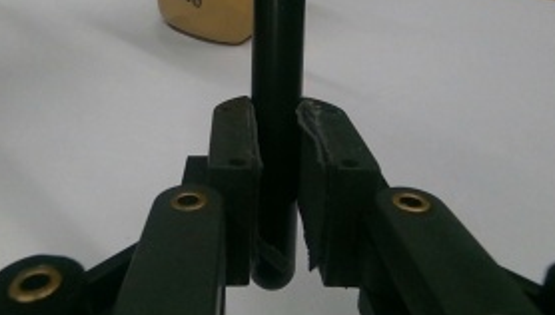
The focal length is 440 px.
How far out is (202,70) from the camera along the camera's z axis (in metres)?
0.251

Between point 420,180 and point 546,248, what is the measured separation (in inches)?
1.96

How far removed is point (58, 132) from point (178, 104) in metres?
0.061

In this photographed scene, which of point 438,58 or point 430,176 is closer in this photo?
point 430,176

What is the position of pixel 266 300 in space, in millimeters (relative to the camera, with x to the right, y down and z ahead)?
(-4, 47, 148)

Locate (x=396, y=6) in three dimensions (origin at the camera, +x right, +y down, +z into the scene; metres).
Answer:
(0.088, -0.113, 0.326)

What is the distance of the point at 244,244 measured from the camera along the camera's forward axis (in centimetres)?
7.5

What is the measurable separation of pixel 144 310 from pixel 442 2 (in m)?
0.346

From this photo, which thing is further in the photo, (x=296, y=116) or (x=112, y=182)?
(x=112, y=182)

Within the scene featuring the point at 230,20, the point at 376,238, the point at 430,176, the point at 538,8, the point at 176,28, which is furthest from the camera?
the point at 538,8

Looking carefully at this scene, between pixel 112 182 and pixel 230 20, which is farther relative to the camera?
pixel 230 20

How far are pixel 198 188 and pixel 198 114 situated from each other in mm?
155

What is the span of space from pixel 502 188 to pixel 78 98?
0.209 m

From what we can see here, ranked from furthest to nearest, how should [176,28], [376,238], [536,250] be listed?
[176,28] > [536,250] > [376,238]

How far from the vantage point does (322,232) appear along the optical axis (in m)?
0.078

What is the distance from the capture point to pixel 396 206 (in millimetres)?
71

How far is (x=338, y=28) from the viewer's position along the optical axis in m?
0.296

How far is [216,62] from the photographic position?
25.8 centimetres

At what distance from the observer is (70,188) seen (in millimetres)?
178

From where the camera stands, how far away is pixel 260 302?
0.485ft

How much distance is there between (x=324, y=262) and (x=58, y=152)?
0.159m

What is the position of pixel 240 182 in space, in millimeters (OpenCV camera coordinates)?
(-6, 4, 72)

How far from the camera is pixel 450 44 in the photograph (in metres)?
0.286
